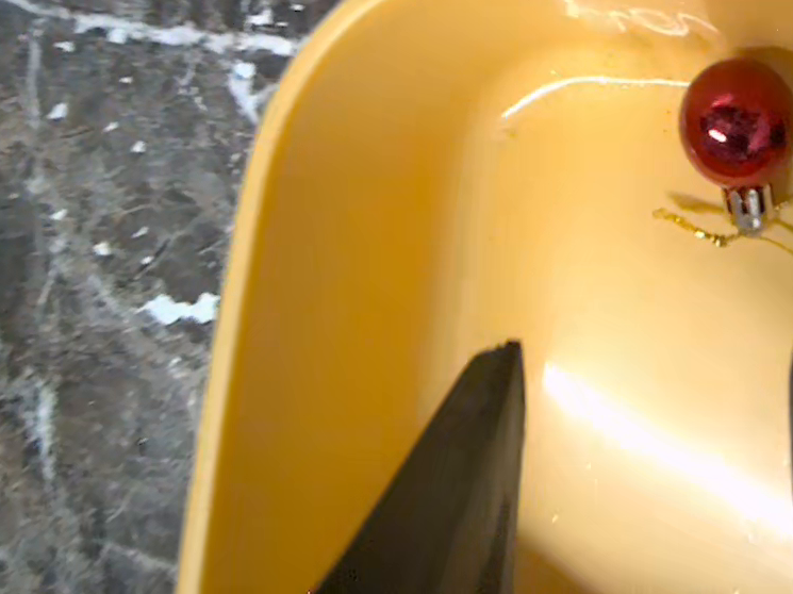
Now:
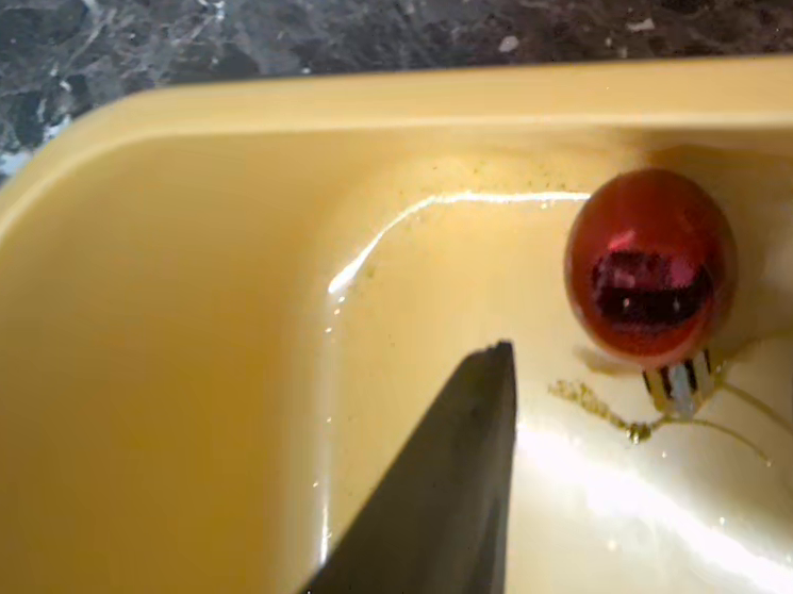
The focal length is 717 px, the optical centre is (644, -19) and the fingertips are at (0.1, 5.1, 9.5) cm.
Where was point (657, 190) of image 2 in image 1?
[748, 71]
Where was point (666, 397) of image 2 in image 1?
[742, 216]
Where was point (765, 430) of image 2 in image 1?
out of view
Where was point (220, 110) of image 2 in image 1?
out of view
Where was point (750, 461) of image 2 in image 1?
out of view
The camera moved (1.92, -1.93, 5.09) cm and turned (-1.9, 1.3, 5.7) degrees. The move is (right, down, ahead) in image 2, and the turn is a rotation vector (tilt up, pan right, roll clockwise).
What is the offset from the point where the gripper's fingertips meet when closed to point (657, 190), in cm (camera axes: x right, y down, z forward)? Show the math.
Match in image 1: (748, 71)
Lens distortion: small
Without the rotation = (748, 71) rotated by (1.9, -1.3, -5.7) degrees = (738, 37)
Disparity in y = 37 − 190 = -153 px
Pixels from centre = 37 − (-19) = 56 px
Depth = (focal length × move down − pixels from centre × move ahead) ÷ disparity = (717 × (-1.93) − 56 × 5.09) ÷ (-153) = (-1383.81 − 285.04) ÷ (-153) = -1668.85 ÷ (-153) = 10.9 cm
Right of the camera ≈ 0.2 cm
Down from the camera ≈ 2.9 cm
From the fingertips = (right, down, depth) − fingertips = (0.2, 2.9, 10.9) − (0.1, 5.1, 9.5) = (0.1, -2.2, 1.4) cm
Is that point where the fingertips would close? no
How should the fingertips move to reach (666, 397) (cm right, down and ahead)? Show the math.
Match in image 1: (742, 216)
Lens distortion: small
Without the rotation = (742, 216) rotated by (1.9, -1.3, -5.7) degrees = (746, 179)
Disparity in y = 179 − 397 = -218 px
Pixels from centre = 179 − (-19) = 198 px
Depth = (focal length × move down − pixels from centre × move ahead) ÷ disparity = (717 × (-1.93) − 198 × 5.09) ÷ (-218) = (-1383.81 − 1007.82) ÷ (-218) = -2391.63 ÷ (-218) = 11.0 cm
Right of the camera ≈ 0.3 cm
Down from the camera ≈ 5.9 cm
From the fingertips = (right, down, depth) − fingertips = (0.3, 5.9, 11.0) − (0.1, 5.1, 9.5) = (0.2, 0.8, 1.5) cm
Is that point where the fingertips would close? maybe
